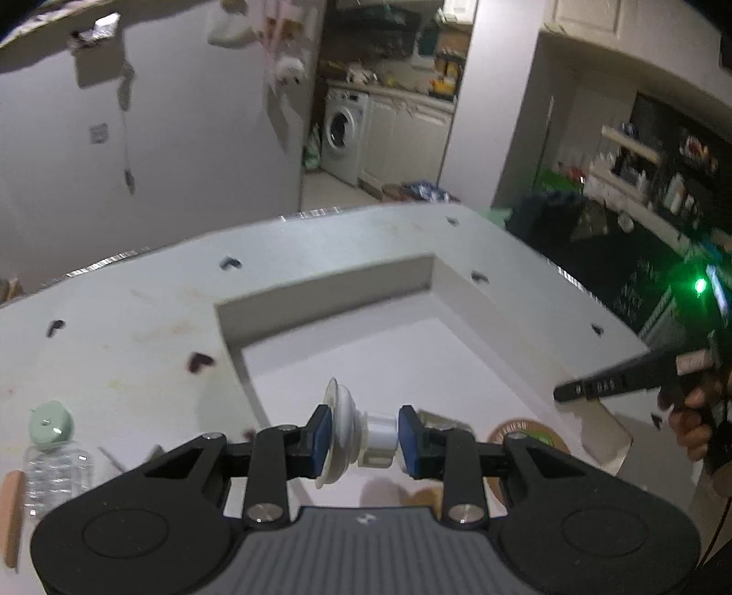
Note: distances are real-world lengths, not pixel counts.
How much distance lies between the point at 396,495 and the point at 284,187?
1131 mm

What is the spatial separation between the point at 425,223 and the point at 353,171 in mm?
2382

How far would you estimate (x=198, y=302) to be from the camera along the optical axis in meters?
0.37

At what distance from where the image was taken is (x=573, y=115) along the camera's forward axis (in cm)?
146.3

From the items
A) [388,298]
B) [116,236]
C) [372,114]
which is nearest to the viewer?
[388,298]

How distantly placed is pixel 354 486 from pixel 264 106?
1081mm

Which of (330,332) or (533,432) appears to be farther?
(330,332)

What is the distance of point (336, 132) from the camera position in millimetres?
2648

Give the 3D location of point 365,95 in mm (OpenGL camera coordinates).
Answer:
(-5, 1862, -2195)

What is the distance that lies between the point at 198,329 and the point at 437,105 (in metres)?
2.06

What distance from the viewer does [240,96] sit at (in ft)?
2.62

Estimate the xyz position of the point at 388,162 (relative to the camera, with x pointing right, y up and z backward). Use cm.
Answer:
(16.5, 127.1, -230.9)

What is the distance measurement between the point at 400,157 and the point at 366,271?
2164 millimetres

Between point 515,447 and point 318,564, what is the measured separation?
6.5 cm

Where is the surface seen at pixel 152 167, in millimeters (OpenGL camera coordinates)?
(-643, 502, -790)

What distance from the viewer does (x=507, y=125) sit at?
4.600 feet

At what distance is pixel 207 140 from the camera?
841 mm

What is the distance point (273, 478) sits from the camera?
74mm

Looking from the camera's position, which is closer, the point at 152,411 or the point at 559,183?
the point at 152,411

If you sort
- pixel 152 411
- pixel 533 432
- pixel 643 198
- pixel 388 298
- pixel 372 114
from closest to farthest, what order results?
pixel 152 411 < pixel 533 432 < pixel 388 298 < pixel 643 198 < pixel 372 114

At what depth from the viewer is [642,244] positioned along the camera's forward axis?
110.5 centimetres

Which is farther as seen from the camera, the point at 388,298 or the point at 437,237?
the point at 437,237

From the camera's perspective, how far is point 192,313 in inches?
13.83
